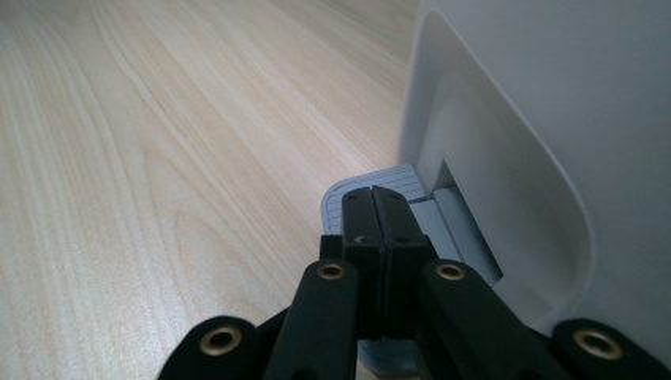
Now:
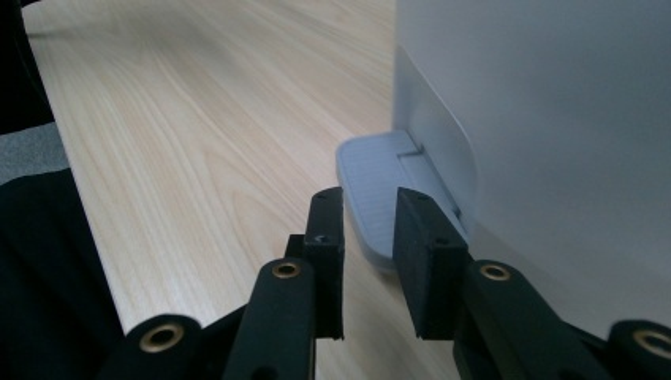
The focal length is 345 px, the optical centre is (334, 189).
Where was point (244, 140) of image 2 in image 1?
[199, 135]
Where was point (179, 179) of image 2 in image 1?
[104, 188]
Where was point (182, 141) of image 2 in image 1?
[115, 133]
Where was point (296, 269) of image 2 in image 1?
on the gripper
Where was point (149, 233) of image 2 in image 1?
[48, 270]
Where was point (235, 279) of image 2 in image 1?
[165, 350]
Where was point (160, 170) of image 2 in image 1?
[79, 173]
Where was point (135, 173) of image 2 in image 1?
[42, 176]
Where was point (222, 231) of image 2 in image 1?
[154, 271]
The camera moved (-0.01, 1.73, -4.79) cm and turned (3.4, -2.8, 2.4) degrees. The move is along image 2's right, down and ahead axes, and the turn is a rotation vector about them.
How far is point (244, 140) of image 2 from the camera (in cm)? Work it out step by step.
Same point in image 1: (199, 135)
Lens distortion: small
Without the rotation = (199, 135) rotated by (-3.4, 2.8, -2.4) degrees = (217, 162)
Parallax in x = 217 - 244 = -27 px
Pixels from centre = 217 - 334 = -117 px
Depth = (focal length · move right - pixels from centre · move ahead) / parallax = (345 · (-0.01) - (-117) · (-4.79)) / (-27) = (-3.45 - 560.43) / (-27) = -563.88 / (-27) = 20.9 cm
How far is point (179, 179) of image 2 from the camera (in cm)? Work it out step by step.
Same point in image 1: (104, 188)
Lens distortion: small
Without the rotation = (104, 188) rotated by (-3.4, 2.8, -2.4) degrees = (128, 217)
Parallax in x = 128 - 179 = -51 px
Pixels from centre = 128 - 334 = -206 px
Depth = (focal length · move right - pixels from centre · move ahead) / parallax = (345 · (-0.01) - (-206) · (-4.79)) / (-51) = (-3.45 - 986.74) / (-51) = -990.19 / (-51) = 19.4 cm
